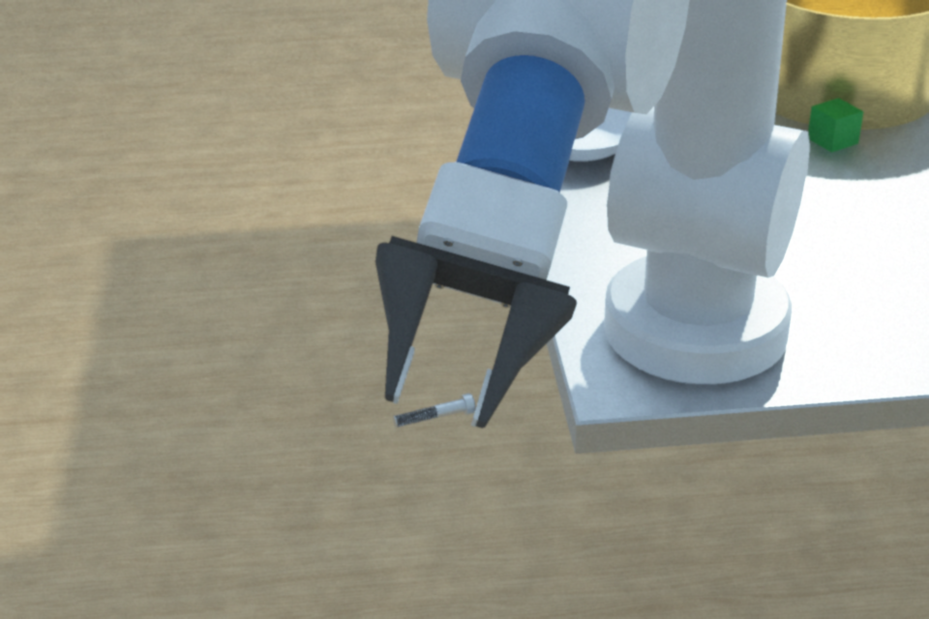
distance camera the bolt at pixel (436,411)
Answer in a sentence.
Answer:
The distance between the lens and the bolt at pixel (436,411) is 619 millimeters.
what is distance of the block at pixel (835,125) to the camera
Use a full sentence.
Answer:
The distance between the camera and the block at pixel (835,125) comes out to 1290 millimeters.
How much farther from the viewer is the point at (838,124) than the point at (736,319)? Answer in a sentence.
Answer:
Subtracting the depth of the point at (736,319) from that of the point at (838,124) gives 273 millimeters.
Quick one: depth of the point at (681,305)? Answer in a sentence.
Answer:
The point at (681,305) lies at roughly 1007 millimeters from the camera.
